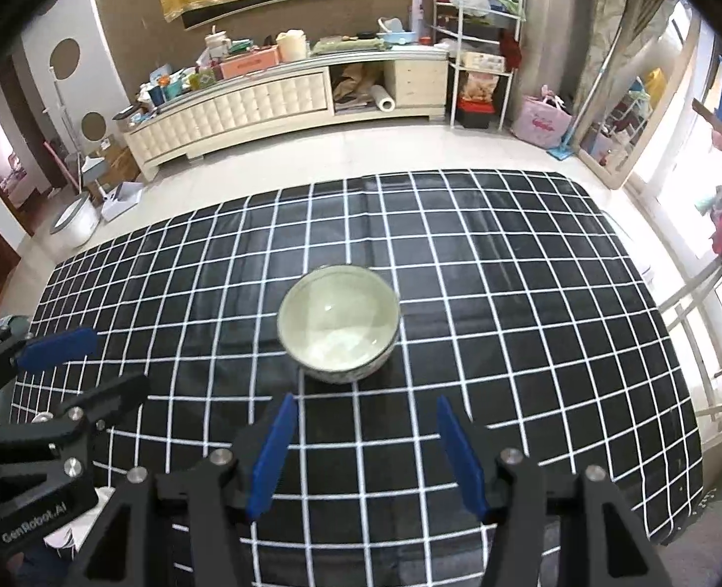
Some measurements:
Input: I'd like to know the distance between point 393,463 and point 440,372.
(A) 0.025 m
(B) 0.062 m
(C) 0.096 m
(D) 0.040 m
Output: (C)
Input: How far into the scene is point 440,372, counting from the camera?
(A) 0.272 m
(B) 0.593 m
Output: (A)
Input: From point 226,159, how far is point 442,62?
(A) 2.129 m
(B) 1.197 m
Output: (B)
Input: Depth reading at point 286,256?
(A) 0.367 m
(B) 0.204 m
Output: (A)
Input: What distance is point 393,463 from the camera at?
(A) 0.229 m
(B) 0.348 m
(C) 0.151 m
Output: (A)
